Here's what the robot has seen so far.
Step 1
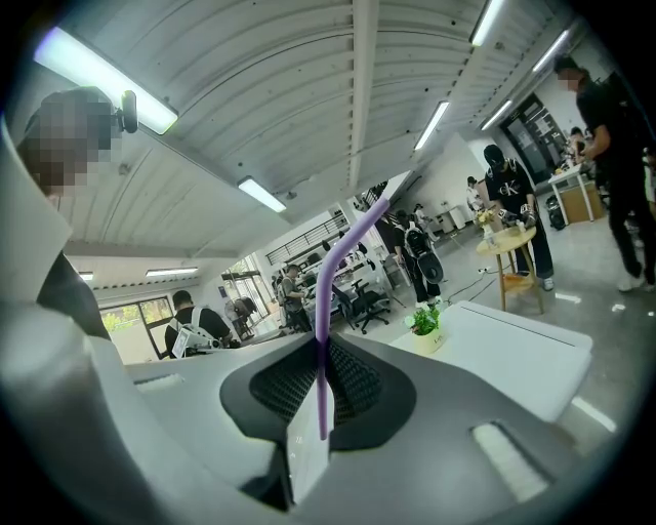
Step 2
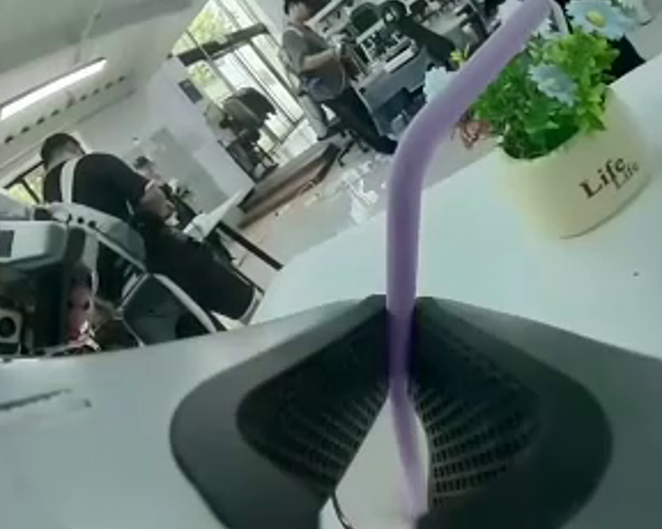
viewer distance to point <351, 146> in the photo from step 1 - 2.31 m
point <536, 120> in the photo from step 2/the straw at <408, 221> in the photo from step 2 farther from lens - point <536, 120> in the photo from step 2
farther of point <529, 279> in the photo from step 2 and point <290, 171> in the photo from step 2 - point <290, 171> in the photo from step 2
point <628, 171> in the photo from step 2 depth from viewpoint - 0.20 m
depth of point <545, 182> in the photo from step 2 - 0.22 m
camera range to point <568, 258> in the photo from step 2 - 0.24 m
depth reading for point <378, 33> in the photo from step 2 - 2.71 m
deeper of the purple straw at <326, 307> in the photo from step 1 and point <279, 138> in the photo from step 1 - point <279, 138> in the photo from step 1
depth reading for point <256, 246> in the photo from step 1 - 4.26 m
